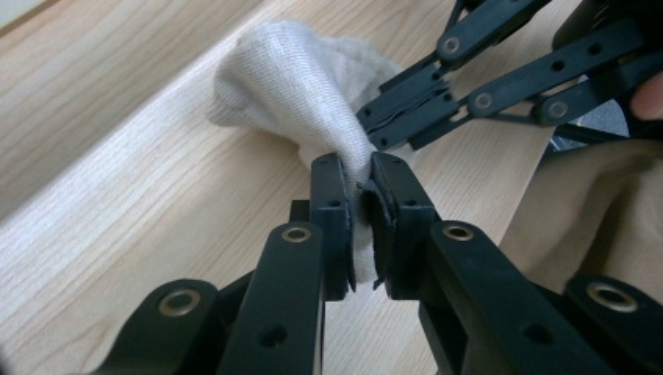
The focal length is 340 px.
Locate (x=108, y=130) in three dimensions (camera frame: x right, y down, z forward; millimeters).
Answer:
(-79, -20, 120)

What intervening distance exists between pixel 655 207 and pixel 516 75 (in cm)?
17.3

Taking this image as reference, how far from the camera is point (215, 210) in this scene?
130mm

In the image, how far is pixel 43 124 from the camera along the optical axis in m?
0.113

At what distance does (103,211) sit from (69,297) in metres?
0.029

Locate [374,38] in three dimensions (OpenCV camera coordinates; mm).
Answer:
(22, -76, 171)

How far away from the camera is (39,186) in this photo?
0.110 metres

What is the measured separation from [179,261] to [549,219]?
0.686ft

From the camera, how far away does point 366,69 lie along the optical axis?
0.490ft

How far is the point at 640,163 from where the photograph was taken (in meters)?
0.220

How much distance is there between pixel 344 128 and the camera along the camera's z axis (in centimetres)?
9.0

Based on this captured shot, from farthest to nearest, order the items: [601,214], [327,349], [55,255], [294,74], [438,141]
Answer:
1. [601,214]
2. [438,141]
3. [327,349]
4. [55,255]
5. [294,74]

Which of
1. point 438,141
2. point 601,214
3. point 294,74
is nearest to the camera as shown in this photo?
point 294,74

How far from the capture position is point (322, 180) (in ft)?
0.268

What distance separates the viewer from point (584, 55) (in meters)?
0.103

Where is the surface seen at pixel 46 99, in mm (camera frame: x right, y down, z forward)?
(-97, -30, 114)

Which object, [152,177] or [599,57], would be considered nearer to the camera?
[599,57]

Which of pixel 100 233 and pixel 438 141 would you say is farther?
pixel 438 141

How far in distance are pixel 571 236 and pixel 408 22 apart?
0.162 metres

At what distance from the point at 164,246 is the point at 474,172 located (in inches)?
6.04

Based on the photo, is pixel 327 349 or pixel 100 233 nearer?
pixel 100 233

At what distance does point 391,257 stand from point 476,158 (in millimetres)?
131

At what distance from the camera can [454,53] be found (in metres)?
0.115
